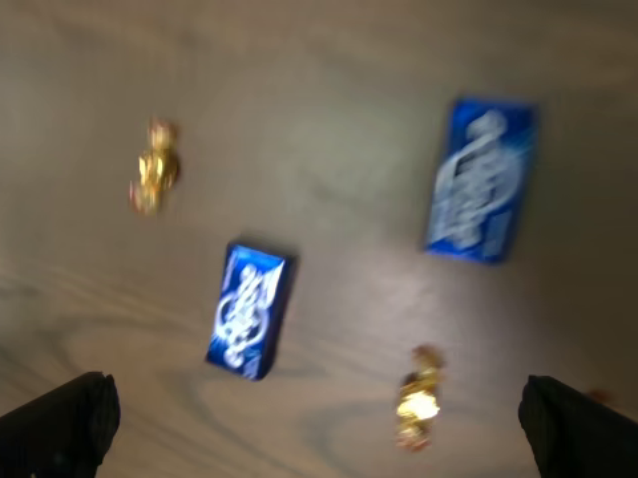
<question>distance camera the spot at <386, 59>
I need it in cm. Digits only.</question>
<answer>23.3</answer>
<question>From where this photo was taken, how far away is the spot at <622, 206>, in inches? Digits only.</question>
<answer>8.3</answer>
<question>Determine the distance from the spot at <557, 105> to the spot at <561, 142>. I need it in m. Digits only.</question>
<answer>0.018</answer>
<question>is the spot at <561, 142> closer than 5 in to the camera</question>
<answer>no</answer>
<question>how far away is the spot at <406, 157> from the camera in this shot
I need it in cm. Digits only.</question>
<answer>23.6</answer>
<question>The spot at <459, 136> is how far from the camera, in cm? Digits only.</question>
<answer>20.4</answer>
